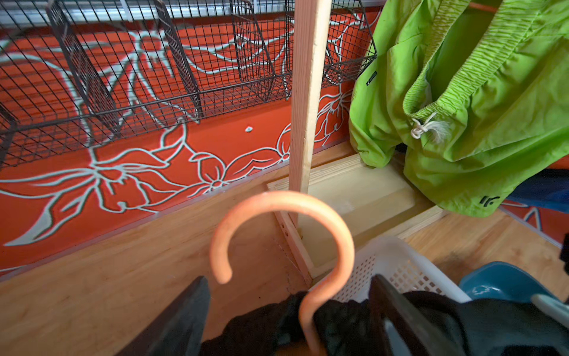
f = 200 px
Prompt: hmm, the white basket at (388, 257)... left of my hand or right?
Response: Right

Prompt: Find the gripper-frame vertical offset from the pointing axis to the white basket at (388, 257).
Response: Down: 0.201 meters

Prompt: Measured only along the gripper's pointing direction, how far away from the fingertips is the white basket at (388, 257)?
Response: 0.192 meters

